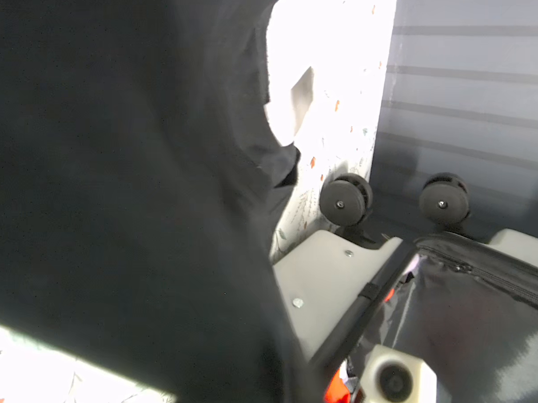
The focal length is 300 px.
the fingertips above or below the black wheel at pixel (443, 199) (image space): below
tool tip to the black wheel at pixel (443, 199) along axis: 0.287m
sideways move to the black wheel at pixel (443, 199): right by 0.269m
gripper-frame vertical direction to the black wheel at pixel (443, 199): down
